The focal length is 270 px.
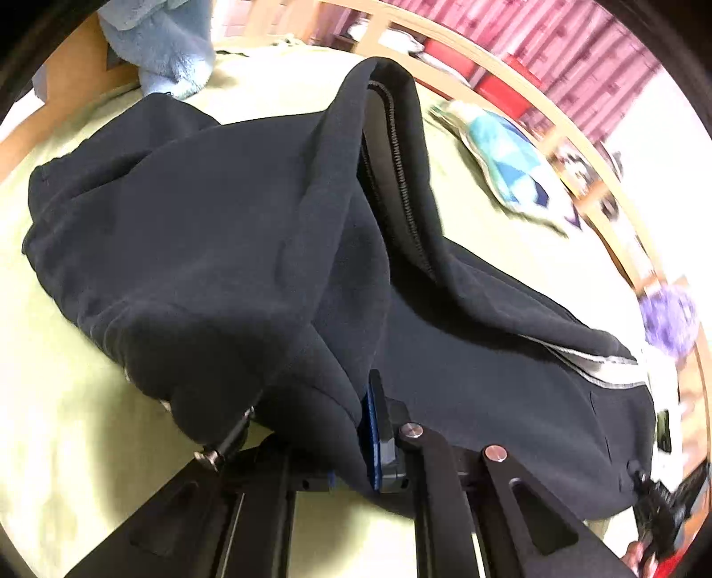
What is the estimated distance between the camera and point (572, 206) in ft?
1.497

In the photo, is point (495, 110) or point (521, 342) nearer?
point (521, 342)

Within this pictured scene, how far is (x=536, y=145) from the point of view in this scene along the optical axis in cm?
63.5

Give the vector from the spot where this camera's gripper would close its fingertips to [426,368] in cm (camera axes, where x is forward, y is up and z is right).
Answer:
(2.4, 0.0, 4.4)

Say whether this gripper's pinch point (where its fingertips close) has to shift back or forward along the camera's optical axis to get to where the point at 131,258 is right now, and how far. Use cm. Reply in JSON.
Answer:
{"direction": "back", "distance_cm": 2.7}

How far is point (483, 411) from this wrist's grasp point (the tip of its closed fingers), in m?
0.092

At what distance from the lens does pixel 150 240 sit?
0.373 ft

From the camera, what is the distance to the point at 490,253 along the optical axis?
0.971ft

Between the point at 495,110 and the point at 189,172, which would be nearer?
the point at 189,172

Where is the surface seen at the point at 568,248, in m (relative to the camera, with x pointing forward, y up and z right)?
(0.492, 0.147, 0.519)

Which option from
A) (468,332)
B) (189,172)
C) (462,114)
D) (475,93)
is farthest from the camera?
(475,93)

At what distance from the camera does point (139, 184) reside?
0.124 metres

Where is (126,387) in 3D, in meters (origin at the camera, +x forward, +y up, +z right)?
(0.103, -0.041, -0.118)

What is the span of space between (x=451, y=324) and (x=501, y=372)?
0.186 ft

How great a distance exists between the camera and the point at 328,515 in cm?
11.2

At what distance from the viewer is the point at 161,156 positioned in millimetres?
138

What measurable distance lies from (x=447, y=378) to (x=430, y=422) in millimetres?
36

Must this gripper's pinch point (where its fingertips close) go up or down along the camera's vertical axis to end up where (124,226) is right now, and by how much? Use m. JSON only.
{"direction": "up", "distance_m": 0.081}

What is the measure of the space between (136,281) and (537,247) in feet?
1.704

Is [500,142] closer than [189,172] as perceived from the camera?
No

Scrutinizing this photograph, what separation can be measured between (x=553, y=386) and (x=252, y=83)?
0.578m

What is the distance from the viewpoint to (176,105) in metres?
0.159

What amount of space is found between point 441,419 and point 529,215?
1.641 ft

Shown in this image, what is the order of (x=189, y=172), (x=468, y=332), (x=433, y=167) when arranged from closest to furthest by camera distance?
(x=189, y=172)
(x=468, y=332)
(x=433, y=167)

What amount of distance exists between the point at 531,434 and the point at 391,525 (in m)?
0.122

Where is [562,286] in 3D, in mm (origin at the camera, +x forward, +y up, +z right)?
(366, 38, 358)

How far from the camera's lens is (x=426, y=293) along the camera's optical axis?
0.593ft
